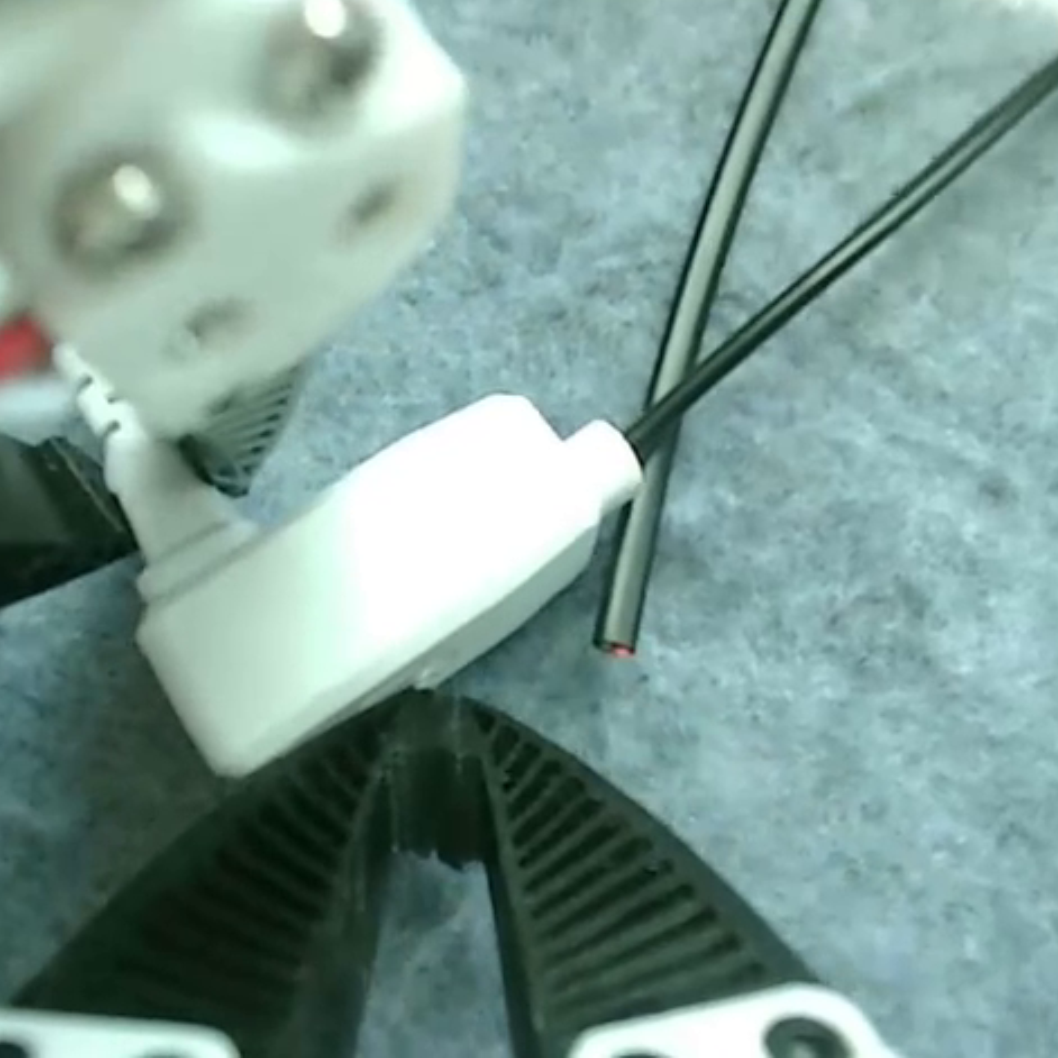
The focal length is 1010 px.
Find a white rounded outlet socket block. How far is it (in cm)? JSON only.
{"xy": [380, 573], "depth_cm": 11.5}
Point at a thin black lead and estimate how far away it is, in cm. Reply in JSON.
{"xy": [879, 223], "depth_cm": 14.2}
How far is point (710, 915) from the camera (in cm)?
8.8
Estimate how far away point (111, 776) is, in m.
0.136
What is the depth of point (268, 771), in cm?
11.0
